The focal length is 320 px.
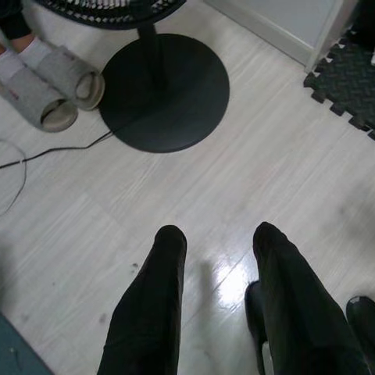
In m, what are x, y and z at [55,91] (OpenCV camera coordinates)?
(-0.305, -0.224, 0.745)

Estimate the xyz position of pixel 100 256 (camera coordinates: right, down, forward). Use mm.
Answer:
(-184, 147, 683)

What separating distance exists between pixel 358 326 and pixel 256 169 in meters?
0.363

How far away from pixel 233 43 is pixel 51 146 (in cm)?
50.9

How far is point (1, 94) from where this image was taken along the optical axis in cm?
78.2

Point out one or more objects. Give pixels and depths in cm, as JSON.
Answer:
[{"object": "pale plank floor", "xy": [286, 164], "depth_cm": 70.2}]

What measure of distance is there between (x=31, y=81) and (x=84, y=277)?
1.501 ft

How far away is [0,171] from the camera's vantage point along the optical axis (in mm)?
749

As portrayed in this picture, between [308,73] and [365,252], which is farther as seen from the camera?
[308,73]

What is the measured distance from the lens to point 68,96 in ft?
2.464

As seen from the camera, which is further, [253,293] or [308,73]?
[308,73]

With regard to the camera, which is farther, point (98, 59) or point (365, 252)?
point (98, 59)

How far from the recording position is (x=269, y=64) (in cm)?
76.9

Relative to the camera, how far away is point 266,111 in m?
0.739

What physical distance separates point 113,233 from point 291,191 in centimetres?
39.4

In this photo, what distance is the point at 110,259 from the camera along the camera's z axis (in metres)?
0.680

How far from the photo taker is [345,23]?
2.274ft

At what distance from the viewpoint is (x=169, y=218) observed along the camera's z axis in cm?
69.2
